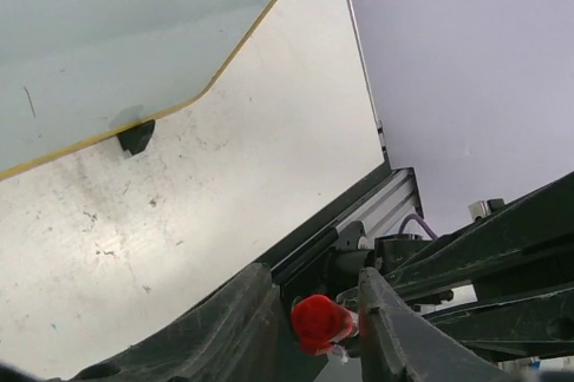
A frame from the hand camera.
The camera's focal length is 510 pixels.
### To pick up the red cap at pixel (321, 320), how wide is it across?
1.4 centimetres

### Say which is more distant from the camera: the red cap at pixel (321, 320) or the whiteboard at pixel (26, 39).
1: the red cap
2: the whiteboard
2

